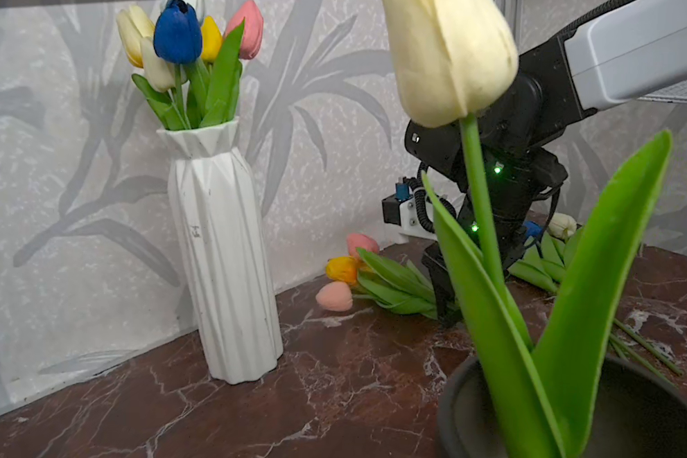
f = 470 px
If the white ribbed ceramic vase at <212, 189> had to go to where the pink tulip at <249, 13> is, what would the move be in the camera's left/right, up/down and forward/back directions? Right 3.0 cm, up 14.5 cm, forward 0.7 cm
Robot gripper fingers open to 3.9 cm: is the white ribbed ceramic vase narrow enough to fit between them? (yes/no) No
